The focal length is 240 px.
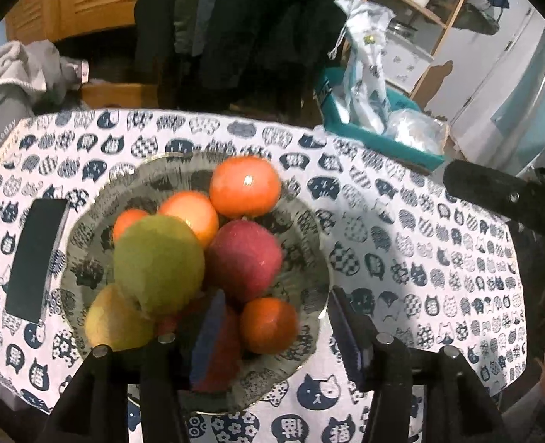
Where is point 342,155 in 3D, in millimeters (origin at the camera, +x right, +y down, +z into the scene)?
(100, -95, 324)

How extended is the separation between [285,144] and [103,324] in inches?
11.86

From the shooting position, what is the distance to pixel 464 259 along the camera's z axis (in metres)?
0.339

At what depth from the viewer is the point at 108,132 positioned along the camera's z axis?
26.8cm

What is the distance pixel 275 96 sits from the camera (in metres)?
0.627

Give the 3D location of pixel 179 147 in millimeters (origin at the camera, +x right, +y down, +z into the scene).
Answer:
(-122, -99, 287)

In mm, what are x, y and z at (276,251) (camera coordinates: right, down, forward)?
(3, 24, 192)

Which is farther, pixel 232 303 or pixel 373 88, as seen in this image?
pixel 373 88

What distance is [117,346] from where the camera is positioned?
0.120m

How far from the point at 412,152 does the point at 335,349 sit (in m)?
0.494

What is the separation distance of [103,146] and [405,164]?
0.629m

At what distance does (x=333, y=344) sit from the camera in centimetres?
18.8

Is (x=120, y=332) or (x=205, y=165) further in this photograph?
(x=205, y=165)

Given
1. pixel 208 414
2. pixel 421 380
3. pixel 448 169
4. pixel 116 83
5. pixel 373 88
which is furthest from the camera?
pixel 116 83

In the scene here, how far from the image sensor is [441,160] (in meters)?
0.501

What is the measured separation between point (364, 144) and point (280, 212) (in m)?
0.324

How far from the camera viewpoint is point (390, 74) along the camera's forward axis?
1.921 ft

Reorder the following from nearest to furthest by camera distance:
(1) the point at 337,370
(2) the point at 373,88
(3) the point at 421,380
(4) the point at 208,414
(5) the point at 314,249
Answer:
(3) the point at 421,380, (4) the point at 208,414, (1) the point at 337,370, (5) the point at 314,249, (2) the point at 373,88

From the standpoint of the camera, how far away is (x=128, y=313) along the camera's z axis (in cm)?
13.1

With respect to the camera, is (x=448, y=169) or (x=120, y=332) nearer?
(x=448, y=169)

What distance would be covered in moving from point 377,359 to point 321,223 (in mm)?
199

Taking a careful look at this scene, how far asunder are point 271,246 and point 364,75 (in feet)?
1.559

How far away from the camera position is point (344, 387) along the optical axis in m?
0.169
